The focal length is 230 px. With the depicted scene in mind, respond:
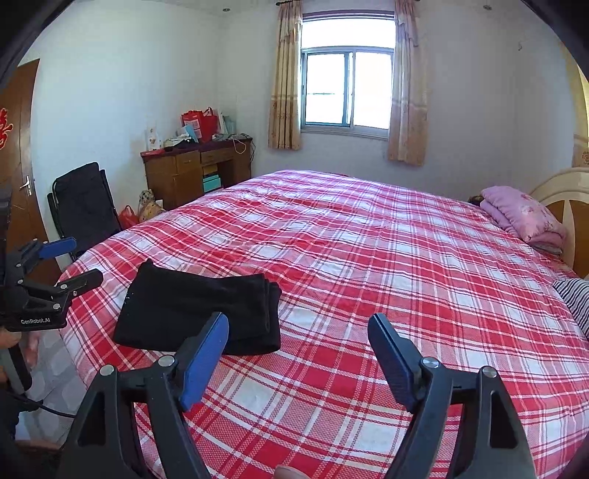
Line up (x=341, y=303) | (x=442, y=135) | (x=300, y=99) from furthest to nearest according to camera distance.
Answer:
(x=300, y=99), (x=442, y=135), (x=341, y=303)

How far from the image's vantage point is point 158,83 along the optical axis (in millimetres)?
1534

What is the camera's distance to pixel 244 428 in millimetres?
213

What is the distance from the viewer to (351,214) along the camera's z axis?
2.626 ft

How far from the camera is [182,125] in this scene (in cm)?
201.9

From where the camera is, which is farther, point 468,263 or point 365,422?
point 468,263

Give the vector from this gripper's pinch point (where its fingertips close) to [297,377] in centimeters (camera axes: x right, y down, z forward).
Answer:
(0.0, 13.3, 15.0)

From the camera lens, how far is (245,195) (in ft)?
3.031

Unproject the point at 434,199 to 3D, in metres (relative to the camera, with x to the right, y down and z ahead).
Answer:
(0.805, -0.314, 1.115)

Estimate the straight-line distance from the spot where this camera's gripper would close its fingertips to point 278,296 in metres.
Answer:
0.271

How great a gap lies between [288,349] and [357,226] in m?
0.503

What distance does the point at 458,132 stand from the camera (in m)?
1.496

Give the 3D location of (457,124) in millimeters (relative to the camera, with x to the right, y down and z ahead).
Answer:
(1516, -1216, 1468)

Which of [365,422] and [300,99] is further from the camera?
[300,99]

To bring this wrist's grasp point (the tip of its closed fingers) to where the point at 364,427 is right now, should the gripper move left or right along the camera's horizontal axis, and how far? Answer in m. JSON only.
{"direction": "right", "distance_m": 0.082}

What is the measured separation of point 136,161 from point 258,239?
204.3 centimetres

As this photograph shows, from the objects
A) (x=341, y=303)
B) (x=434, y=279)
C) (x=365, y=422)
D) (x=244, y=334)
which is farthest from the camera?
(x=434, y=279)

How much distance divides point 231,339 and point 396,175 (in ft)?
7.173

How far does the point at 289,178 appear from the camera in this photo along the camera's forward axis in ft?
4.257

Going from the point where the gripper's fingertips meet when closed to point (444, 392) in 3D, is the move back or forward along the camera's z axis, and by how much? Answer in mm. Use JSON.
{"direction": "back", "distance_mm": 75}

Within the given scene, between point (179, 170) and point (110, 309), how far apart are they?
1722mm

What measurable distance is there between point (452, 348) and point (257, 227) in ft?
1.963

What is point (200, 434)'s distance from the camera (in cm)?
19.5

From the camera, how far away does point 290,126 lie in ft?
7.038

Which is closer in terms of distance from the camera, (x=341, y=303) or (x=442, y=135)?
(x=341, y=303)

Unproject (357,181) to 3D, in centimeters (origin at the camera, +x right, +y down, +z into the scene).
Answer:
(37.4, -44.1, 130.5)

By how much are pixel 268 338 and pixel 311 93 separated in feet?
8.500
